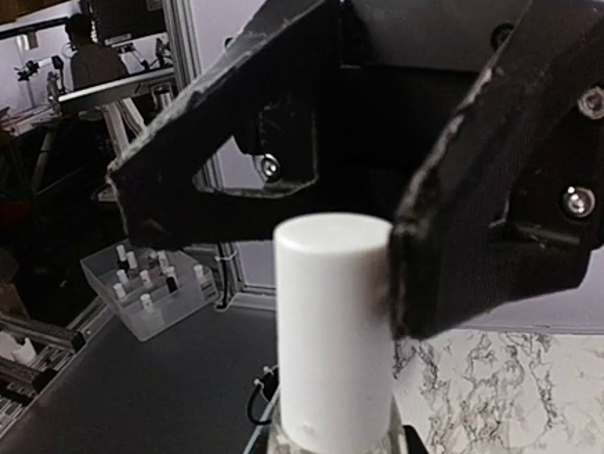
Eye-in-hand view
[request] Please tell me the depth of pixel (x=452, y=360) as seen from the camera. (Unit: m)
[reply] approx. 0.637 m
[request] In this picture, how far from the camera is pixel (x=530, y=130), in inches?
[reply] approx. 2.5 in
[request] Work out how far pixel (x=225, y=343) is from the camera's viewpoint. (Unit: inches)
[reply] approx. 29.2 in
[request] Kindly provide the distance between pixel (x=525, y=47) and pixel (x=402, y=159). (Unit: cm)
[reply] approx. 6.1 cm
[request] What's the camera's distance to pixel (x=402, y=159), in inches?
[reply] approx. 5.1 in
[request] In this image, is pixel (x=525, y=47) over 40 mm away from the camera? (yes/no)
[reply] yes
